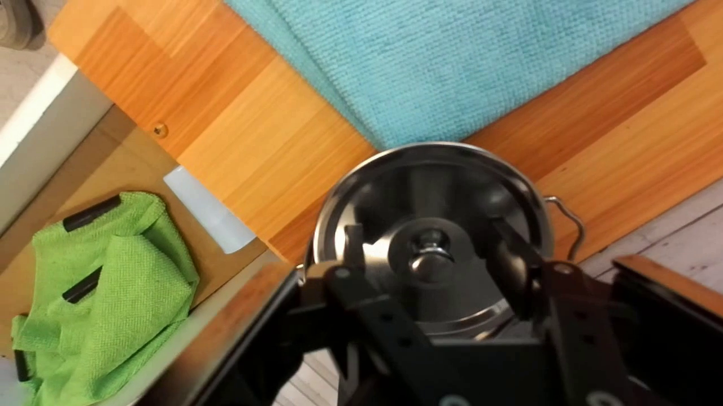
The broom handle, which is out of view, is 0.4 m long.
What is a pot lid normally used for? It is used to cover a pot and keep in heat and steam while cooking.
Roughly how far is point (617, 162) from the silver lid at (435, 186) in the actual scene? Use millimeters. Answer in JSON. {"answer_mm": 89}
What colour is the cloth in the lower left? Bright green
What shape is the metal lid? The metal lid is round.
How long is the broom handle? The broom handle is 0.4 m long.
